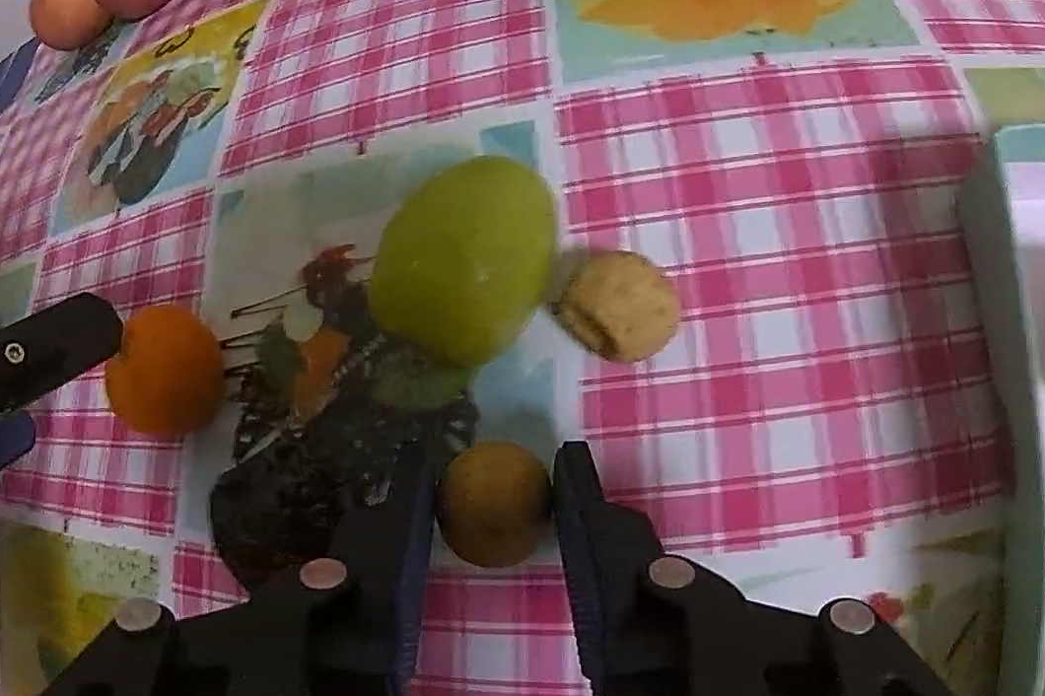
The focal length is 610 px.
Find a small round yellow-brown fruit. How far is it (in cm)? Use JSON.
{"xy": [492, 501], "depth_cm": 11.3}
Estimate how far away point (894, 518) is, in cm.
10.2
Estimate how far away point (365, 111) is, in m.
0.185
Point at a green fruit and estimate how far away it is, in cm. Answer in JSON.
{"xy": [459, 279], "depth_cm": 12.0}
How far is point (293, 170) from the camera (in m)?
0.187
